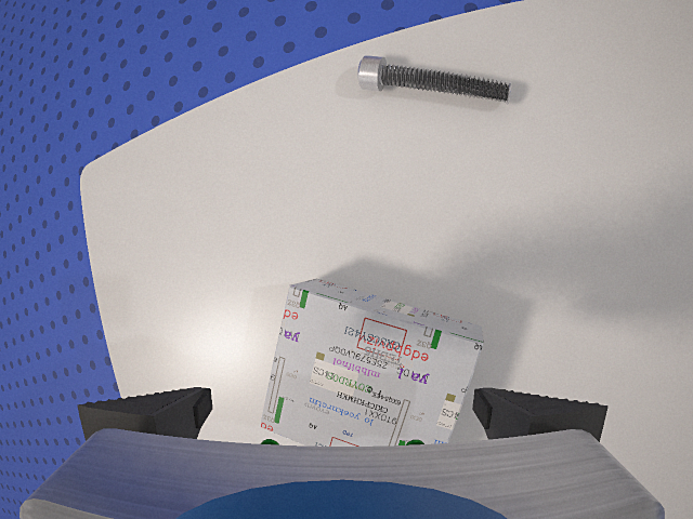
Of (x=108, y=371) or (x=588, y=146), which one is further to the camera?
(x=108, y=371)

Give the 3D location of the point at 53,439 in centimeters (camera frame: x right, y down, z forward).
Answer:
(-28.3, 17.5, 31.9)

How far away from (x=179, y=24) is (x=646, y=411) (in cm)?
38.3

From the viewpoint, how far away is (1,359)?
34.0 cm

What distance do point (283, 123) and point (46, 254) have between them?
0.244m

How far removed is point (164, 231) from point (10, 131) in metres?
0.251

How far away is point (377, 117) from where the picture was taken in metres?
0.217

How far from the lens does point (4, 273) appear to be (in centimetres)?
32.7

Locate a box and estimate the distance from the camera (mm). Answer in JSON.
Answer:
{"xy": [366, 370], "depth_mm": 186}

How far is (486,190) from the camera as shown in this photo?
203 mm

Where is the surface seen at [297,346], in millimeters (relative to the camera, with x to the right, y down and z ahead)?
(-23, 41, 195)

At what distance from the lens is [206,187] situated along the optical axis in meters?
0.249

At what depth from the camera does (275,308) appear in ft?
0.784

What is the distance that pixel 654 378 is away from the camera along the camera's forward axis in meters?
0.180

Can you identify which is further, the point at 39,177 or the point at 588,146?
the point at 39,177

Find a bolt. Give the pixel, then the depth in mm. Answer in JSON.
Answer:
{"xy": [421, 79], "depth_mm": 196}

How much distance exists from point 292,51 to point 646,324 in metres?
0.250

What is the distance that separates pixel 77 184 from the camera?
287 mm

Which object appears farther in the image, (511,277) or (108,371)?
(108,371)
